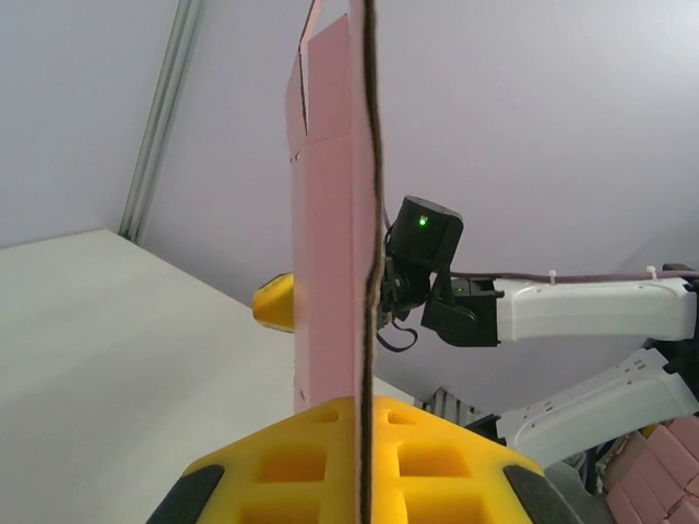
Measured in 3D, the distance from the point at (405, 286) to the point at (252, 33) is 632 mm.
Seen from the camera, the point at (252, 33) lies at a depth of 797 mm.
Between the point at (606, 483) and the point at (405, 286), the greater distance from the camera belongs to the point at (606, 483).
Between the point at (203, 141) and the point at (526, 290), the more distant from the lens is the point at (203, 141).
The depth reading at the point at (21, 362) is 509 mm.
